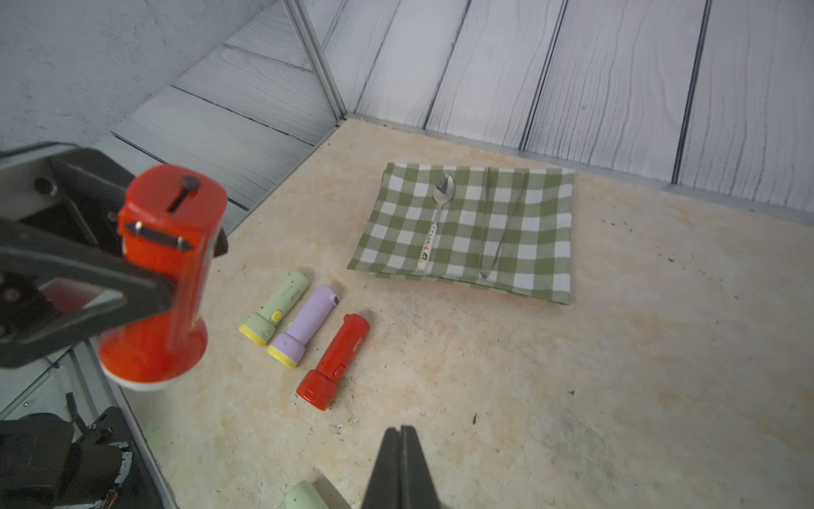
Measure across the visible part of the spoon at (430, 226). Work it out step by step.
True size ≈ 15.1 cm
Edges: (418, 261), (450, 174)
Apparent size = sqrt((450 - 418)^2 + (261 - 174)^2) = 93 px
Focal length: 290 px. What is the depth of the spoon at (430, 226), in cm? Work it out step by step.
Distance = focal length * true size / apparent size = 290 * 15.1 / 93 = 47.1 cm
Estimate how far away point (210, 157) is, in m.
0.581
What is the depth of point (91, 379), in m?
0.481
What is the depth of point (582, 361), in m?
0.325
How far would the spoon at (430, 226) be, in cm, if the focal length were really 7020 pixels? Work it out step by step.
Distance = focal length * true size / apparent size = 7020 * 15.1 / 93 = 1139.8 cm
